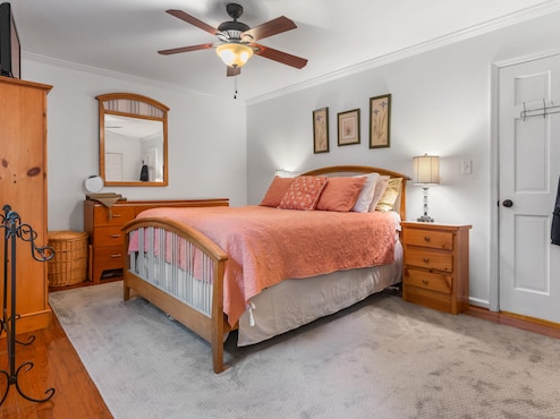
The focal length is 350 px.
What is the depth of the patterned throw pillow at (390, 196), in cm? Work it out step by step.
Edge pixels: (396, 178), (383, 211)
True span ~ 36.7 cm
Span in the image = sqrt((396 - 383)**2 + (211 - 178)**2) = 35 px
Depth = focal length * true span / span in the image = 350 * 36.7 / 35 = 367.0 cm
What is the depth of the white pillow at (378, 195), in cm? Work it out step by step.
Edge pixels: (384, 175), (373, 210)
True span ~ 37.7 cm
Span in the image = sqrt((384 - 373)**2 + (210 - 175)**2) = 37 px
Depth = focal length * true span / span in the image = 350 * 37.7 / 37 = 356.6 cm
